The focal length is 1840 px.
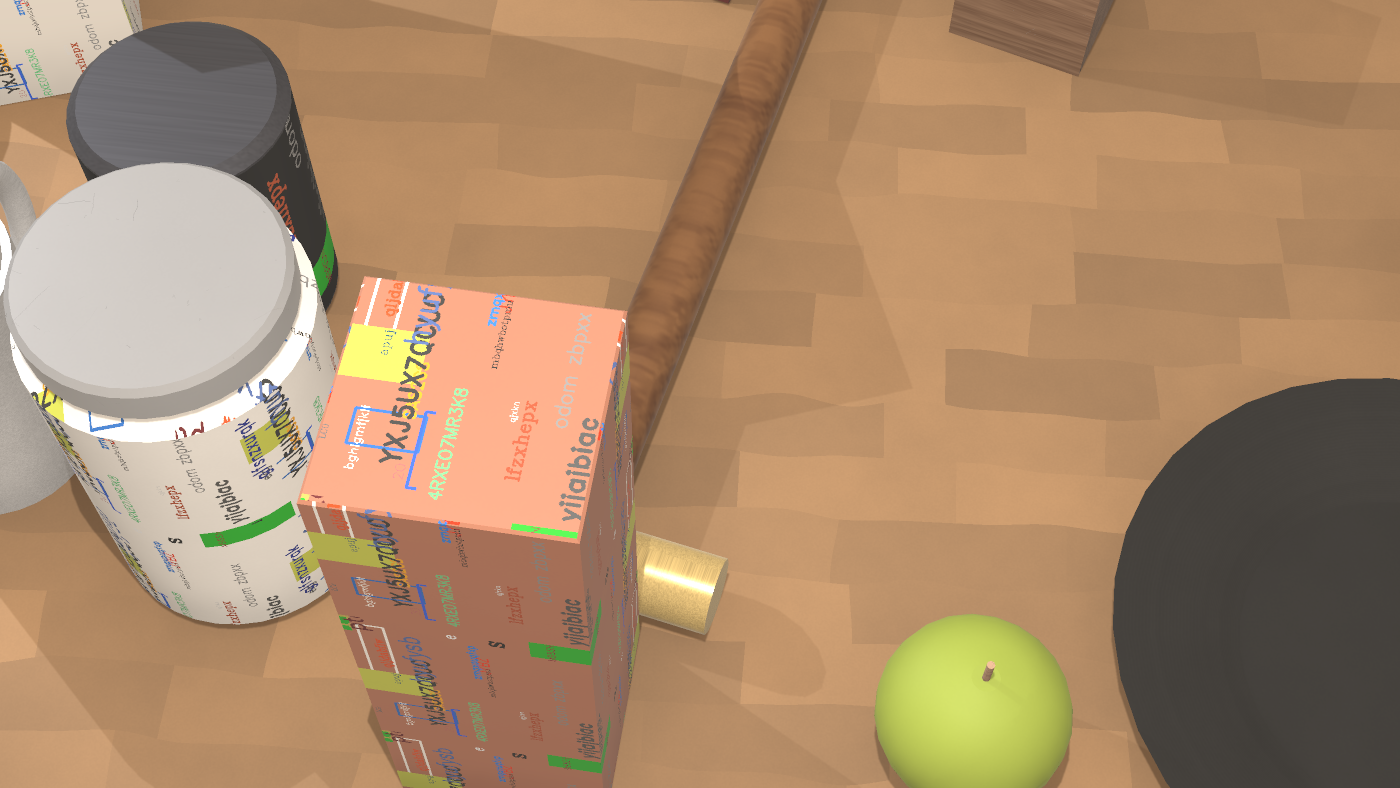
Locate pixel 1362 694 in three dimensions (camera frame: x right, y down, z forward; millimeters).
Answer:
(223, 101, 619)

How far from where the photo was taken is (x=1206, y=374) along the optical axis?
27.12 inches

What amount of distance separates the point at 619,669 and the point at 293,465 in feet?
0.388

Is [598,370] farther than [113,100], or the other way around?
[113,100]

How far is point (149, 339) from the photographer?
1.679 feet

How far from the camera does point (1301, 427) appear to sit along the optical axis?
0.663 metres

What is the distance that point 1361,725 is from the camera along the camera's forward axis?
614 millimetres

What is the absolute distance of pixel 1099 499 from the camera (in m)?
0.661

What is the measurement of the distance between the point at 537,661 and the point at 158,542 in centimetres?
15.3

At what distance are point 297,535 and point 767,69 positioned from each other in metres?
0.273

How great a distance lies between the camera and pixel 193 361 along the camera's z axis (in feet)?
1.668

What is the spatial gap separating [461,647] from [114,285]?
0.476 feet

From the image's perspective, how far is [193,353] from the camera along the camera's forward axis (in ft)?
1.672

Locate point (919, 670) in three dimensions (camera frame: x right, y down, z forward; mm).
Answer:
(68, 86, 570)

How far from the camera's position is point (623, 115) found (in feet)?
2.459

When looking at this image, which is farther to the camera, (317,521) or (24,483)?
(24,483)
